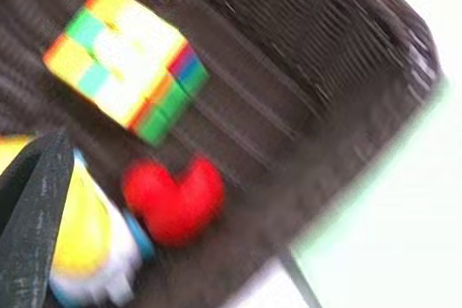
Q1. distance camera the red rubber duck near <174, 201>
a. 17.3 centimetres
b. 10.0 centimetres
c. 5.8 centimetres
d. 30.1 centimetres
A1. d

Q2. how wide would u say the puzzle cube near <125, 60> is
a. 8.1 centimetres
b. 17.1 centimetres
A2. a

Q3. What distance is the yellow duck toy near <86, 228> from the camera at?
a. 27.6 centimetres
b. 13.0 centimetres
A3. a

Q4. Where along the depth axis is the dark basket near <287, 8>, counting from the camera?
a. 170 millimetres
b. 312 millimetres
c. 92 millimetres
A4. b

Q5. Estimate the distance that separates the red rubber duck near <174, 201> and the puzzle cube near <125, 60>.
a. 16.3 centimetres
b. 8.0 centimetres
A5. b

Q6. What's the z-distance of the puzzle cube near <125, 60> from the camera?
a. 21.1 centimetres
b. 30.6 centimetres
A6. b

